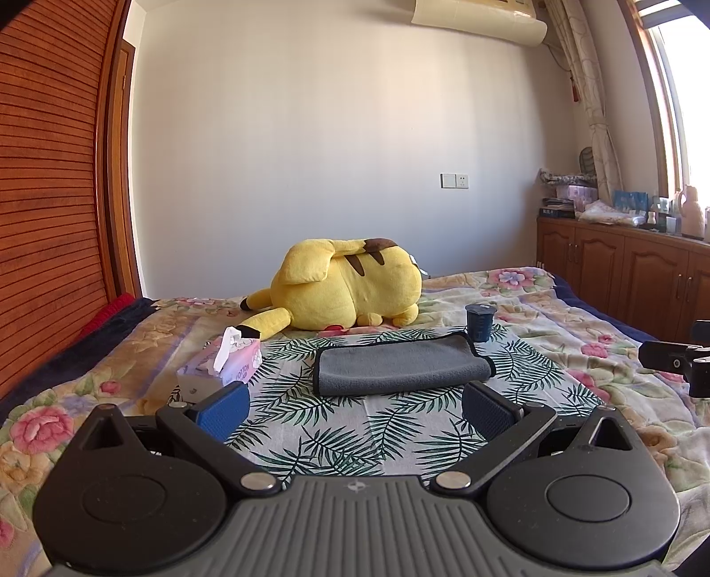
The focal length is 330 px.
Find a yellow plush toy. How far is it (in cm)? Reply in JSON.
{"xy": [326, 283], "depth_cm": 79.6}
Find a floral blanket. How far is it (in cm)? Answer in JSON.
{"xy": [563, 343], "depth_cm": 66.1}
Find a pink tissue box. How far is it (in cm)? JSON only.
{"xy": [195, 383], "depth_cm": 45.6}
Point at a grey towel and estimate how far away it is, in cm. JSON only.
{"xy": [408, 365], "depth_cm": 55.6}
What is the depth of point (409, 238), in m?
1.859
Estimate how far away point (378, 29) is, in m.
1.455
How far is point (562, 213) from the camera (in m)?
1.629
